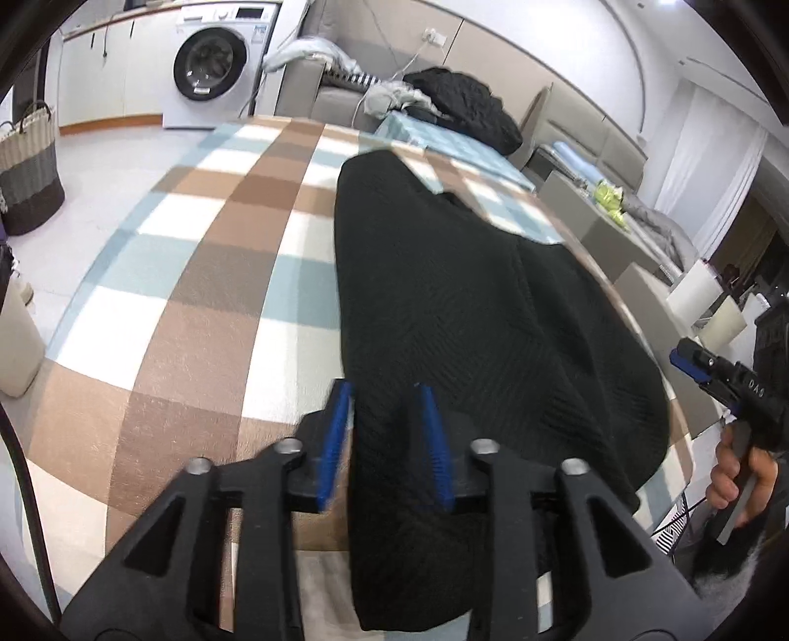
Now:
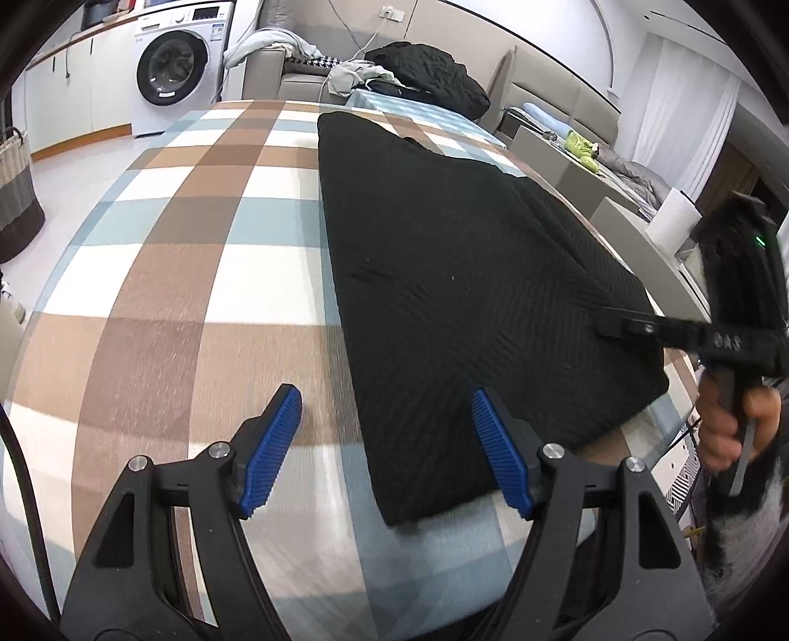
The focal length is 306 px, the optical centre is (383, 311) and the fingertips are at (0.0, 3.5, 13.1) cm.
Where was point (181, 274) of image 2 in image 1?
[210, 349]
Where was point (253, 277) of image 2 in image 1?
[287, 366]
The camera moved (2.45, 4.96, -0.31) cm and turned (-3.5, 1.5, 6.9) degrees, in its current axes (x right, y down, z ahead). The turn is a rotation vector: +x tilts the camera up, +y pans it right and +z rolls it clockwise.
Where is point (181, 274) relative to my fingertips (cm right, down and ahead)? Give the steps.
In image 1: (210, 349)
Lens distortion: too large to triangulate
Estimated depth ≈ 16.3 cm
Right of the camera ≈ -12.9 cm
Down from the camera ≈ -2.3 cm
From the fingertips = (right, down, depth) - fingertips = (-12.9, -2.3, 16.3) - (0.0, 3.5, 13.1) = (-12.9, -5.8, 3.2) cm
Between the fingers? no
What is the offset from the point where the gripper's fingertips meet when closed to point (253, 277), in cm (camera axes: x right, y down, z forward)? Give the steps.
In image 1: (287, 366)
Lens distortion: small
With the camera's turn undone = (287, 366) rotated by (3.5, -1.5, -6.9) degrees = (285, 359)
Disparity in y = 359 - 277 = 82 px
Pixels from centre = 359 - 311 = 48 px
Depth = (focal length * move down - pixels from centre * move ahead) / disparity = (306 * 4.96 - 48 * (-0.31)) / 82 = (1517.76 - (-14.88)) / 82 = 1532.64 / 82 = 18.7 cm
Right of the camera ≈ -8.6 cm
Down from the camera ≈ -2.2 cm
From the fingertips = (right, down, depth) - fingertips = (-8.6, -2.2, 18.7) - (0.0, 3.5, 13.1) = (-8.6, -5.7, 5.6) cm
Between the fingers? no
